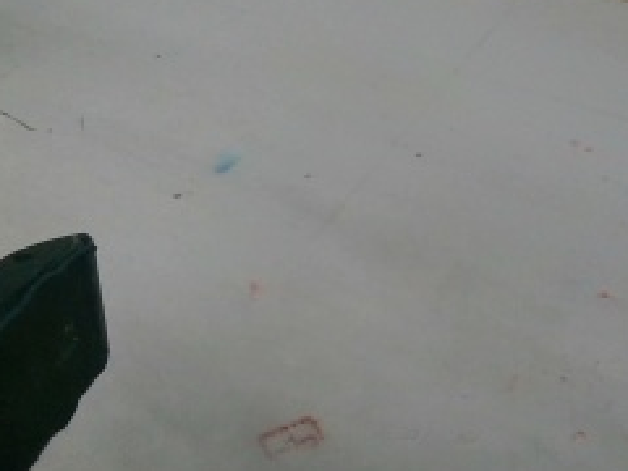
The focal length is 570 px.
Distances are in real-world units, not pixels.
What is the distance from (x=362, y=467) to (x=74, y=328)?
77 mm

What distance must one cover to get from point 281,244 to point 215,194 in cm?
3.3

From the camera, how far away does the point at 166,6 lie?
1.010 ft

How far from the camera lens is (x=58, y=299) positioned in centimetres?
7.4

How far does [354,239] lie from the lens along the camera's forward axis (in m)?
0.181

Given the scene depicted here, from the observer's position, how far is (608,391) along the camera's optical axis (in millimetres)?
144

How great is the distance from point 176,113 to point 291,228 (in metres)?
0.081

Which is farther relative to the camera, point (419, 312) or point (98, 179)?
point (98, 179)

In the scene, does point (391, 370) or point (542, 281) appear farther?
point (542, 281)

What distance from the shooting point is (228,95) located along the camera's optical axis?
0.798 ft

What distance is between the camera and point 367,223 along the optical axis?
18.7cm

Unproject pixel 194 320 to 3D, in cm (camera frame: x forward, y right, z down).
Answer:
(15.5, -3.2, 2.3)

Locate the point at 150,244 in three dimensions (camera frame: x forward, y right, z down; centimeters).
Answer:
(17.6, -5.0, 0.3)

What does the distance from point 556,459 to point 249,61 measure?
20.9 cm

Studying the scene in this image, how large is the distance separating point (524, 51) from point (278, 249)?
0.192m

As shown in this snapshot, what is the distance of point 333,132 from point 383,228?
5.8 cm

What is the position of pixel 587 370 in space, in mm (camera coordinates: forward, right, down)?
(149, 73, 36)

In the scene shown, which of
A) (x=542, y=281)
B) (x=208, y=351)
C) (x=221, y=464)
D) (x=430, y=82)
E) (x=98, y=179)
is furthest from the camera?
(x=430, y=82)

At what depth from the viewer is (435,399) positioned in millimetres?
141

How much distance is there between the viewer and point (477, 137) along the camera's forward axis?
9.00 inches

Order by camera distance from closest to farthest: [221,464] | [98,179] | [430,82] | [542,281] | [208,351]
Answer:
[221,464] < [208,351] < [542,281] < [98,179] < [430,82]

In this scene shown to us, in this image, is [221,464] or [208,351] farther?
[208,351]

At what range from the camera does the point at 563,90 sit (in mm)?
260
